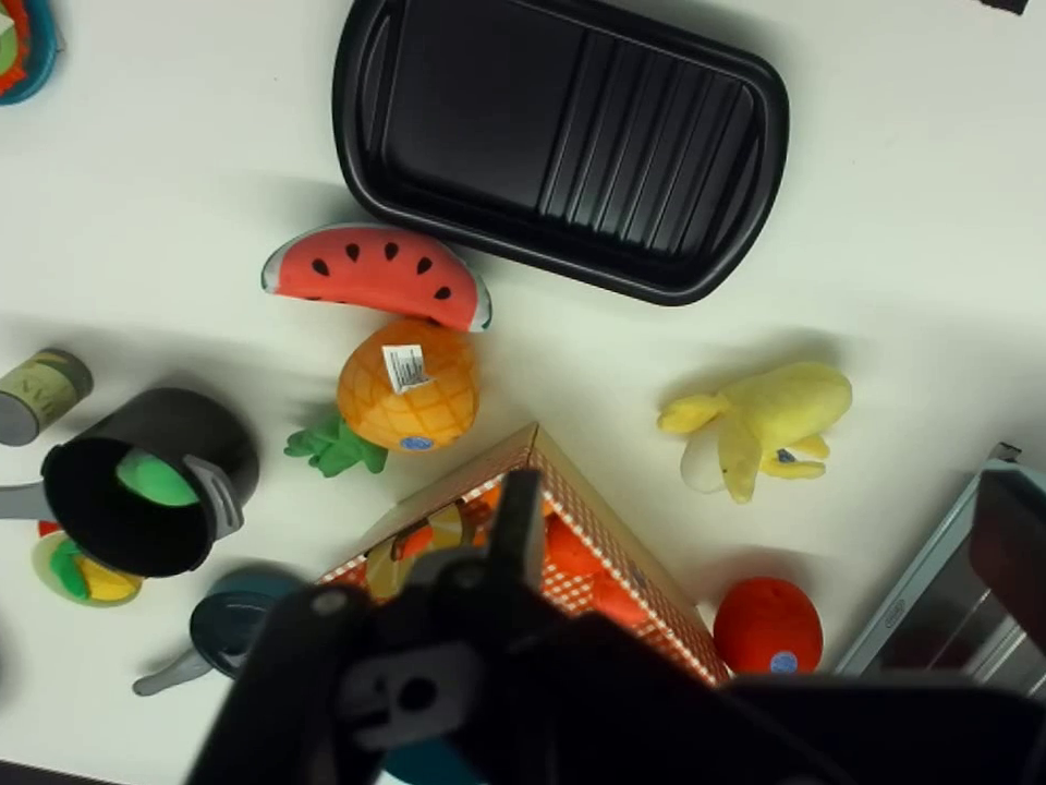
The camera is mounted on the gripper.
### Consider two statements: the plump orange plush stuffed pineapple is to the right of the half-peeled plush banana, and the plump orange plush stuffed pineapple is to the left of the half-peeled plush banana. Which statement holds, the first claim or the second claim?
the second claim

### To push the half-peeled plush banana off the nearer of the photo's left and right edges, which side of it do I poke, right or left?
left

